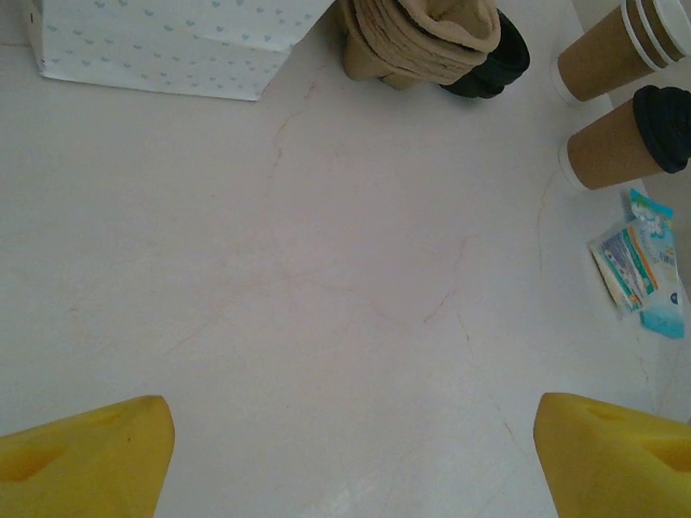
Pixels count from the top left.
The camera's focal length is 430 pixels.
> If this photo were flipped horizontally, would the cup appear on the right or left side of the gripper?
left
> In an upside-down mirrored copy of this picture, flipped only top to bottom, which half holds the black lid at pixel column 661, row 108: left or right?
right
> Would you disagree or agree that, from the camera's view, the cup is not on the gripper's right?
disagree
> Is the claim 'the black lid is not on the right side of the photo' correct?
no
